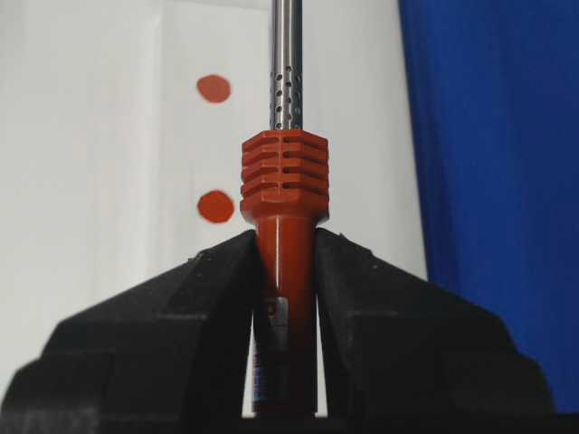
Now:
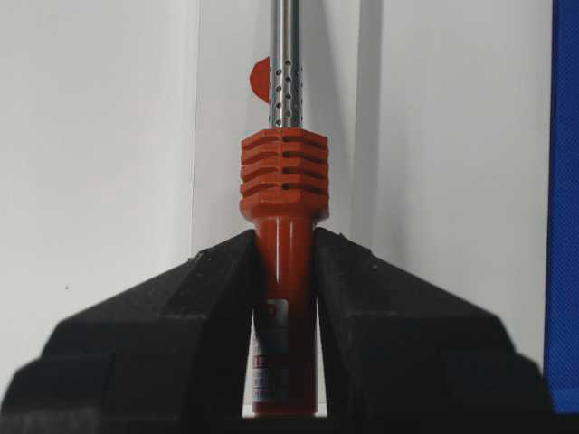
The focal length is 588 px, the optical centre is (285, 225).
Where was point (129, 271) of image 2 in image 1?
hidden
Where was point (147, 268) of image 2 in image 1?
hidden
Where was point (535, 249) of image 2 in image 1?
hidden
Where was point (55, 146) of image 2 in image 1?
[63, 265]
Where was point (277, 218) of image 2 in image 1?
moved
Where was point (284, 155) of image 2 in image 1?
moved
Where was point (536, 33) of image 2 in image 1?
[412, 176]
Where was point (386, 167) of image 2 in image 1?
hidden
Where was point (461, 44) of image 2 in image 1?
[360, 185]
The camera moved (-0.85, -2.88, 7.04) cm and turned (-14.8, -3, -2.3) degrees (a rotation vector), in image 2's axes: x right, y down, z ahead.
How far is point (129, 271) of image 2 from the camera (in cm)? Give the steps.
Same point in image 1: hidden, so can't triangulate
Depth by eye: about 20.6 cm
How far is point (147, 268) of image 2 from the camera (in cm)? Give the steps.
Same point in image 1: hidden, so can't triangulate
Depth by eye: about 20.7 cm
